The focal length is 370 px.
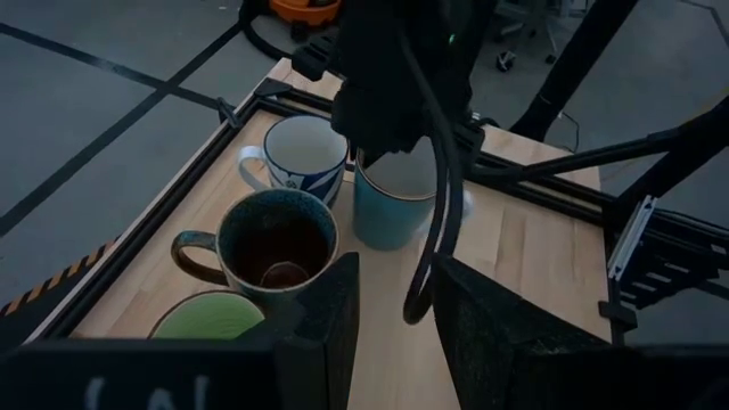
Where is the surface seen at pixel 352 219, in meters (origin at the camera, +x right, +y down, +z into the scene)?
(-0.018, 0.014, 0.461)

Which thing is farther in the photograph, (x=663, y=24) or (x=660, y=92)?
(x=663, y=24)

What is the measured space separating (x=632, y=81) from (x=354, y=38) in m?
3.09

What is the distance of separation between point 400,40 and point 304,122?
0.21 m

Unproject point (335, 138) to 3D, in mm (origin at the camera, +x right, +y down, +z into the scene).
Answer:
(-33, -73, 385)

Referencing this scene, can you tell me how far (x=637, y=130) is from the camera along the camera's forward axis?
2.22 metres

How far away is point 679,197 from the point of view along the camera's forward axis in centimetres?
189.7

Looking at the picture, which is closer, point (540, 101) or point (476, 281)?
point (476, 281)

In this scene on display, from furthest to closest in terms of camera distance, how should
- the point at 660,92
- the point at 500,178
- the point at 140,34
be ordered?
1. the point at 660,92
2. the point at 140,34
3. the point at 500,178

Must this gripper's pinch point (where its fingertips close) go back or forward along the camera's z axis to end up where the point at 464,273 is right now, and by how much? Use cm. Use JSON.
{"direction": "back", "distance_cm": 2.1}

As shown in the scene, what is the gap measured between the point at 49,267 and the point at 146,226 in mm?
1083

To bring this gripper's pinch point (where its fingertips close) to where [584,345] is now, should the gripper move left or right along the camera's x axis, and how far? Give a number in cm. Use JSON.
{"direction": "right", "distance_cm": 2.4}

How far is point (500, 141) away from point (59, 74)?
2.22m

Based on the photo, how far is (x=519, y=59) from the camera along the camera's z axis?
257.1 centimetres

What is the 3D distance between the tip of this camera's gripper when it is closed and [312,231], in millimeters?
249

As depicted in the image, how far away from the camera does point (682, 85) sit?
8.522 feet

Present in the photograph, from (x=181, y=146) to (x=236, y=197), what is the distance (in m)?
1.26

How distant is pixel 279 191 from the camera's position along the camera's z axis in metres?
0.33

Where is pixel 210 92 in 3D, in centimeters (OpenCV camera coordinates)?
(-83.1, -61.1, 194.1)

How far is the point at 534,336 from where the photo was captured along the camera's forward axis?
6.0 cm

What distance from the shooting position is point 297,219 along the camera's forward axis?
13.76 inches

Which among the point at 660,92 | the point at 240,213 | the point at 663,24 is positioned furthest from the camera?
the point at 663,24

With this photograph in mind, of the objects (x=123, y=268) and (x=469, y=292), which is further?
(x=123, y=268)

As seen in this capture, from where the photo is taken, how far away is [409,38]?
0.643 feet

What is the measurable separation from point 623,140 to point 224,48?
242.7 centimetres

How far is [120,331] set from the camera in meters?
0.48

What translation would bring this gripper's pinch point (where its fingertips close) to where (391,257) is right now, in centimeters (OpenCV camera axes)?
(2.1, 4.6, 37.2)
